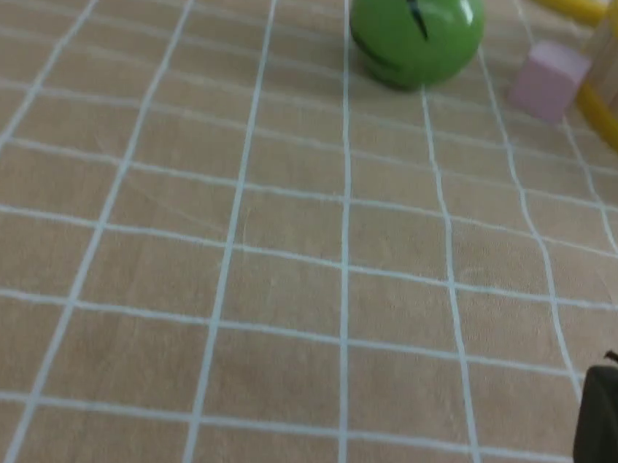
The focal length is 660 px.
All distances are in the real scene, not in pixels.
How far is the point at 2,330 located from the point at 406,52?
236mm

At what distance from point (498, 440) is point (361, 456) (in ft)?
0.166

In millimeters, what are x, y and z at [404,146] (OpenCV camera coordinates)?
(50, -44, 340)

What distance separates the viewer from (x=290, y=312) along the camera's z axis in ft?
0.792

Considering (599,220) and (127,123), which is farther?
(599,220)

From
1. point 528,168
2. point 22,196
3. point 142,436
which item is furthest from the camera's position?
point 528,168

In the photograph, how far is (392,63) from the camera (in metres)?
0.357

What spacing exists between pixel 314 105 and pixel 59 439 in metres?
0.214

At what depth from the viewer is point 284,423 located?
208 millimetres

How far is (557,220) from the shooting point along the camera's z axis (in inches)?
12.71

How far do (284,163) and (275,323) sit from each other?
0.094m

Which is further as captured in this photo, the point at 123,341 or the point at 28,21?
the point at 28,21

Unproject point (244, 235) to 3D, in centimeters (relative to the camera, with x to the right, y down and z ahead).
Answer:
(-2.6, 0.2, 26.5)

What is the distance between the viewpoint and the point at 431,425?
219 millimetres

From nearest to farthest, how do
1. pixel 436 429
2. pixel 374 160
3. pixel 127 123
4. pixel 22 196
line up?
pixel 436 429 < pixel 22 196 < pixel 127 123 < pixel 374 160

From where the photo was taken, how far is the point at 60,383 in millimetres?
203

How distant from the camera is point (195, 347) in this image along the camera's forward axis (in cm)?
22.2

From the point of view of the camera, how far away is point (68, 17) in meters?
0.352

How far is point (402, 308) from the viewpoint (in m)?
0.255

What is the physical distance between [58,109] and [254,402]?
163 millimetres

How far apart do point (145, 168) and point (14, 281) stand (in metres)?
0.076

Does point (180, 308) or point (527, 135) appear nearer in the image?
point (180, 308)

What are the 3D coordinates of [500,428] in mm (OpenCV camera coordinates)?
(67, 69, 224)
